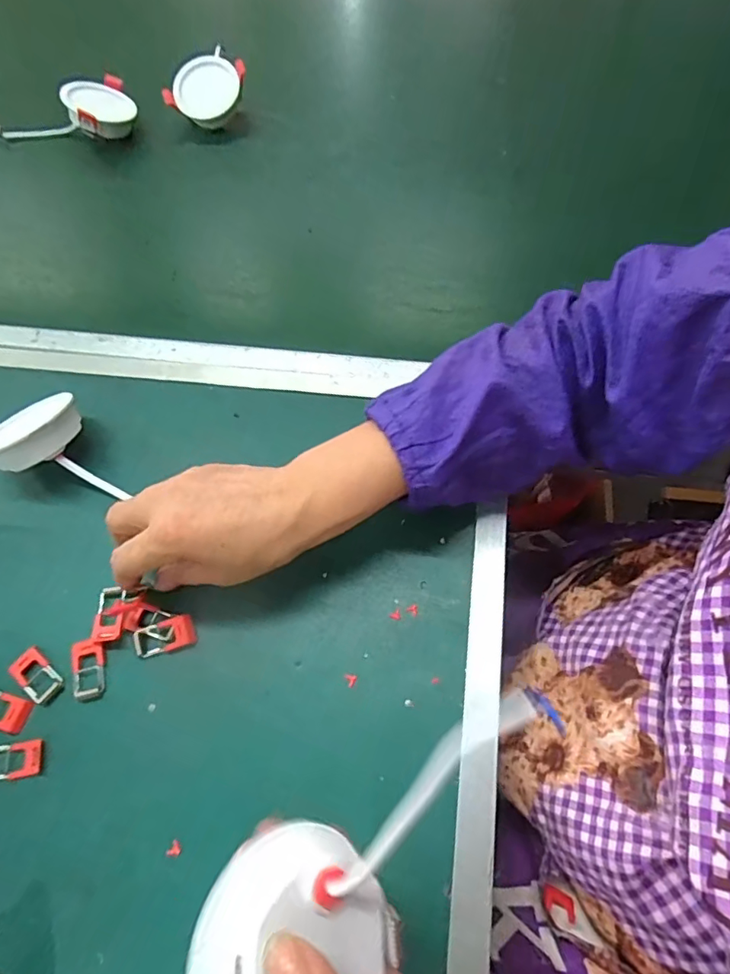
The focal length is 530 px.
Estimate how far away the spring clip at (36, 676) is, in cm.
32.3
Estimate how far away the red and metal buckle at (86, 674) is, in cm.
32.4
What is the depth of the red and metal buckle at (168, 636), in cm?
33.0
